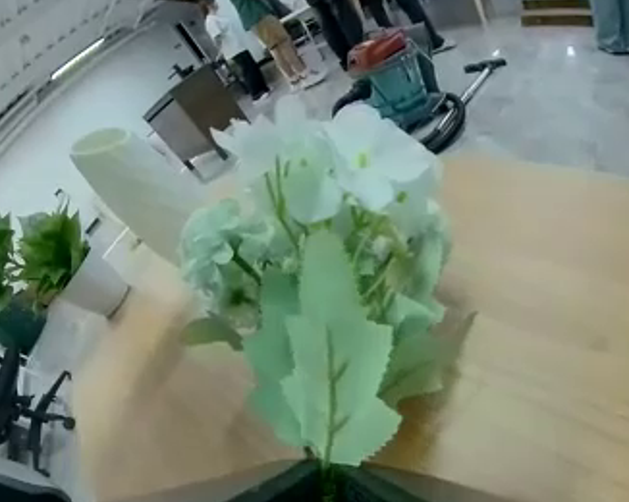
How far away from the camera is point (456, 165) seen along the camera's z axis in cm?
26.9

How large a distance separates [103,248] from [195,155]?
194.9cm

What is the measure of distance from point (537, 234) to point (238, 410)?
25.9cm

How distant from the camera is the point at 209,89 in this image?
247.0 centimetres

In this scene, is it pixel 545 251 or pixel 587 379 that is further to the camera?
pixel 545 251

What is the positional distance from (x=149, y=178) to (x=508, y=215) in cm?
29.3

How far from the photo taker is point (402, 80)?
1213mm

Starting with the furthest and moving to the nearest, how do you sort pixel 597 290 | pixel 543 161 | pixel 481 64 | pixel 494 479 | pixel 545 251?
pixel 481 64, pixel 543 161, pixel 545 251, pixel 597 290, pixel 494 479

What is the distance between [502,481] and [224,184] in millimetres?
606

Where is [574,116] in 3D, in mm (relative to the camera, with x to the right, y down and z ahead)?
(1034, -614, 941)

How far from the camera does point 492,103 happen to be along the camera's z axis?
1.253m

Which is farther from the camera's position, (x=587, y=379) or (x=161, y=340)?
(x=161, y=340)

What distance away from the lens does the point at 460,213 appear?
0.226 meters

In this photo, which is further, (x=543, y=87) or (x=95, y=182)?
(x=543, y=87)

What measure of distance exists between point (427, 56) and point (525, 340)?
1516 millimetres

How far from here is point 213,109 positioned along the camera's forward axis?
8.270ft

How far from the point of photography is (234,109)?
2.654m

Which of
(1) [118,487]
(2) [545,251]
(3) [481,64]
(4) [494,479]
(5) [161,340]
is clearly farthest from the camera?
(3) [481,64]

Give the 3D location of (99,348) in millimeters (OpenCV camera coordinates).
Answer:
(-377, 150, 425)

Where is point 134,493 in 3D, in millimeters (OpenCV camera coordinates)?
(-176, 213, 188)

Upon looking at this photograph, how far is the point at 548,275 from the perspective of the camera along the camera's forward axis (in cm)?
15.5

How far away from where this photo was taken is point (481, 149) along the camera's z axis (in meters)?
1.051

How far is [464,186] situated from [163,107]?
2.942 m
